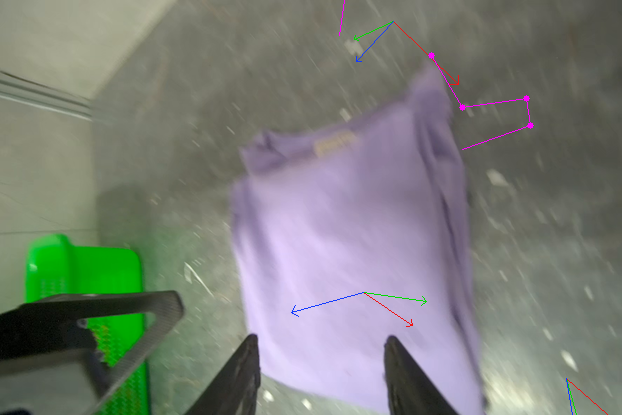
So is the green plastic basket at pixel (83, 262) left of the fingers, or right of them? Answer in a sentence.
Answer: Aligning the TCP with the green plastic basket at pixel (83, 262) requires a shift to the left.
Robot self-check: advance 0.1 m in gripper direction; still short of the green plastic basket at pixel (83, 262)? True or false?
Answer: True.
